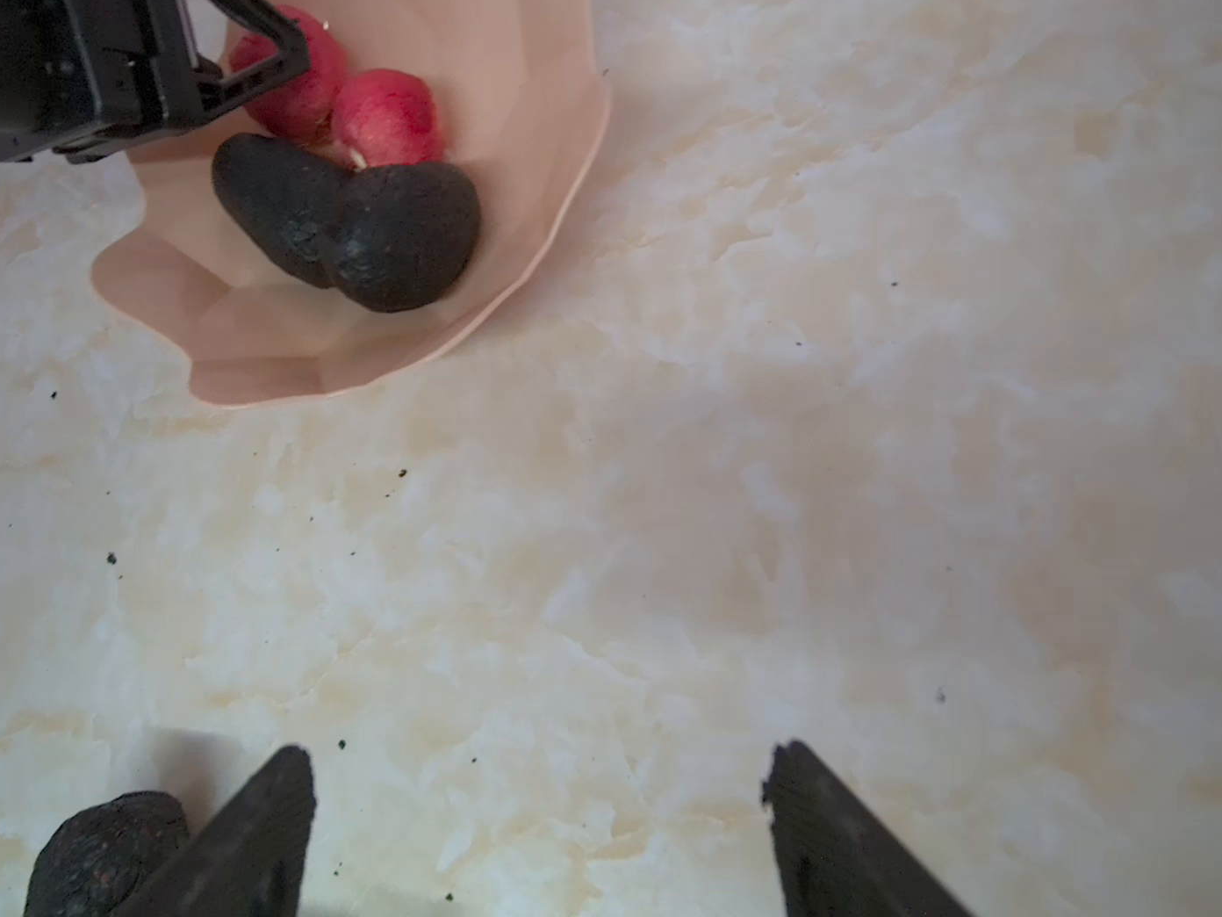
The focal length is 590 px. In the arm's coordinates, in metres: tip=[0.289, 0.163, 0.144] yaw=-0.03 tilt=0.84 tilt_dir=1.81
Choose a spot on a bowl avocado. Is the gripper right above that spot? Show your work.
Bowl avocado: at (282, 205)
Spot straight below the gripper: (636, 709)
Gap right in the picture ~ -0.139 m
Gap up in the picture ~ 0.199 m
Picture right, in the arm's axes = (cos(yaw), sin(yaw)) = (cos(-0.03), sin(-0.03)) = (1.000, -0.030)
Picture up, in the arm's axes = (-sin(yaw), cos(yaw)) = (0.030, 1.000)
Move = gap right * picture right + gap up * picture up = -0.139 * (1.000, -0.030) + 0.199 * (0.030, 1.000) = (-0.133, 0.203) m
Goal = tip + move = (0.289, 0.163) + (-0.133, 0.203) = (0.156, 0.366) m
Length of the move = sqrt((-0.133)**2 + 0.203**2) = 0.243 m
Lined up (within 0.02 m)? 0.243 >= 0.02, so no
